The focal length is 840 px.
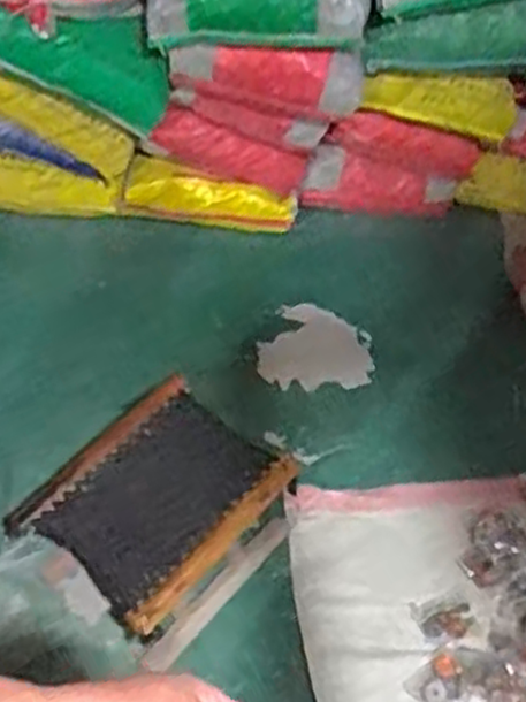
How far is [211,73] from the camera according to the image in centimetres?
152.0

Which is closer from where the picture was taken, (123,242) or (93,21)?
(93,21)

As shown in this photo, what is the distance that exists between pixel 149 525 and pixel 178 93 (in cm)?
81.8

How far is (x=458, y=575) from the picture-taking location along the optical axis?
1.405 m

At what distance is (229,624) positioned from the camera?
1.323 metres

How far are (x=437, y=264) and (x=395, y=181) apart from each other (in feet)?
0.690

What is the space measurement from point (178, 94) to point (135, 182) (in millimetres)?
268

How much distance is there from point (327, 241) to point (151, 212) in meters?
0.396

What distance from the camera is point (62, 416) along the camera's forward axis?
1.635 metres

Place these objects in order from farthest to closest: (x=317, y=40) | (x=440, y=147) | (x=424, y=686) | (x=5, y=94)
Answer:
(x=440, y=147) → (x=5, y=94) → (x=317, y=40) → (x=424, y=686)

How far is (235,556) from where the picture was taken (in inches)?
53.68

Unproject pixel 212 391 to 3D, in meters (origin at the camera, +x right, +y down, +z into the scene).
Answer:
(-0.100, 0.081, 1.651)

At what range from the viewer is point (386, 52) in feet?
4.905

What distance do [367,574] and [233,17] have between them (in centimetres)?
94.9

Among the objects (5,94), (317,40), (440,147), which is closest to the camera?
(317,40)

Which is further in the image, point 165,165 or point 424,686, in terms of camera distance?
point 165,165

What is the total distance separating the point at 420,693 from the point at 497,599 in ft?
0.726

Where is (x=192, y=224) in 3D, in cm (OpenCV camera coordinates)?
(-15.4, -27.5, 186.8)

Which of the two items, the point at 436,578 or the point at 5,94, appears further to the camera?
the point at 5,94

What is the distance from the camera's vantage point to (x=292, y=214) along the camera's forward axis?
1.880 m

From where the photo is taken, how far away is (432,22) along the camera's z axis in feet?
4.742

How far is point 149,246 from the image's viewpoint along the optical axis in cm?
191.5

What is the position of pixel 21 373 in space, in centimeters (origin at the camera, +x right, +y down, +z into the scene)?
(-49.8, 4.7, 172.9)
